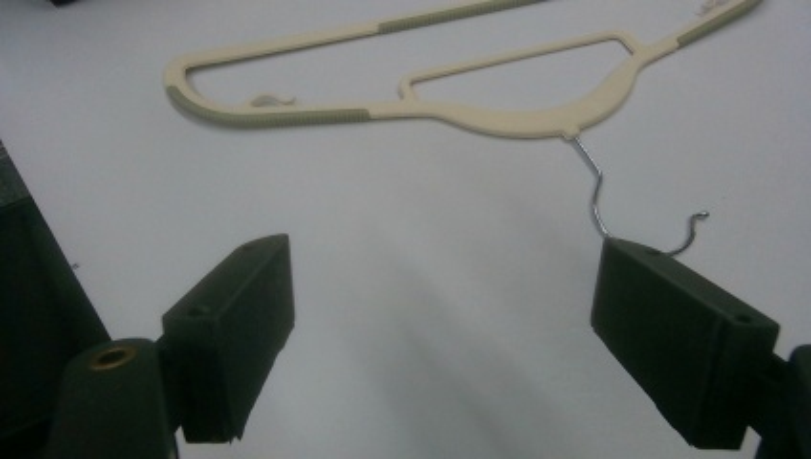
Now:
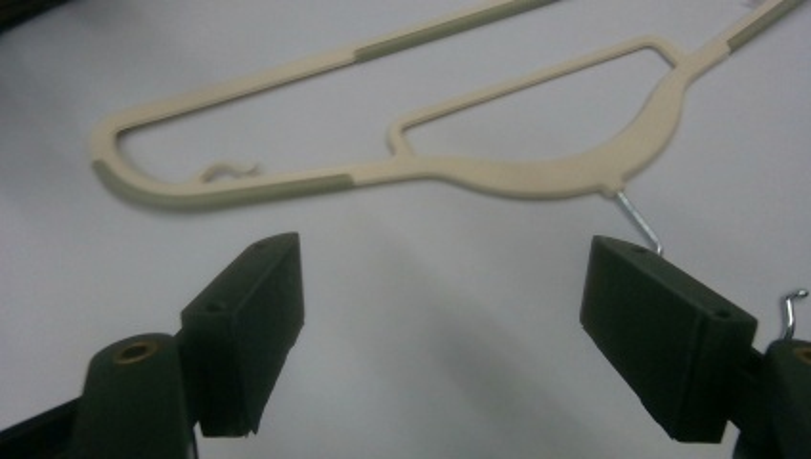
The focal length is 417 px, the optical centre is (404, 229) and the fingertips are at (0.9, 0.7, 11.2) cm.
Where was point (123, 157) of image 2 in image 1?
[190, 86]
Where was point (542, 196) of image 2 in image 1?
[515, 136]
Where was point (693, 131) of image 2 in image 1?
[641, 100]
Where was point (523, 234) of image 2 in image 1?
[498, 162]
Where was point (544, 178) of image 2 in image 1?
[518, 123]
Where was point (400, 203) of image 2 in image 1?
[404, 133]
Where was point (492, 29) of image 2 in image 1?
[491, 17]
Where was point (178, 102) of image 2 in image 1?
[236, 50]
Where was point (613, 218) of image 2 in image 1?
[570, 156]
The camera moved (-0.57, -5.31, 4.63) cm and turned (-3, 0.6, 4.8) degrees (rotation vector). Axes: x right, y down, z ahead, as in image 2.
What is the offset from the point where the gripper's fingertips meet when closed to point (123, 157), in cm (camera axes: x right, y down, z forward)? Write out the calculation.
Match in image 1: (190, 86)
Lens distortion: small
With the camera's turn undone = (190, 86) rotated by (3, -0.6, -4.8) degrees = (168, 79)
Shift in y = 79 − 157 = -78 px
Pixels from centre = 79 − 229 = -150 px
Depth = (focal length × move down − pixels from centre × move ahead) / shift = (417 × (-5.31) − (-150) × 4.63) / (-78) = (-2214.27 − (-694.5)) / (-78) = -1519.77 / (-78) = 19.5 cm
Right of the camera ≈ -13.3 cm
Down from the camera ≈ -3.4 cm
From the fingertips = (right, down, depth) − fingertips = (-13.3, -3.4, 19.5) − (0.9, 0.7, 11.2) = (-14.2, -4.1, 8.3) cm
Between the fingers? no
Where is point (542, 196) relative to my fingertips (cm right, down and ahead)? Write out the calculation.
Match in image 1: (515, 136)
Lens distortion: small
With the camera's turn undone = (515, 136) rotated by (3, -0.6, -4.8) degrees = (503, 104)
Shift in y = 104 − 196 = -92 px
Pixels from centre = 104 − 229 = -125 px
Depth = (focal length × move down − pixels from centre × move ahead) / shift = (417 × (-5.31) − (-125) × 4.63) / (-92) = (-2214.27 − (-578.75)) / (-92) = -1635.52 / (-92) = 17.8 cm
Right of the camera = (x − centre x) × depth / focal length = (542 − 404) × 17.8 / 417 = 5.9 cm
Down from the camera = (y − centre y) × depth / focal length = (196 − 229) × 17.8 / 417 = -1.4 cm
From the fingertips = (right, down, depth) − fingertips = (5.9, -1.4, 17.8) − (0.9, 0.7, 11.2) = (5.0, -2.1, 6.6) cm
Between the fingers? no
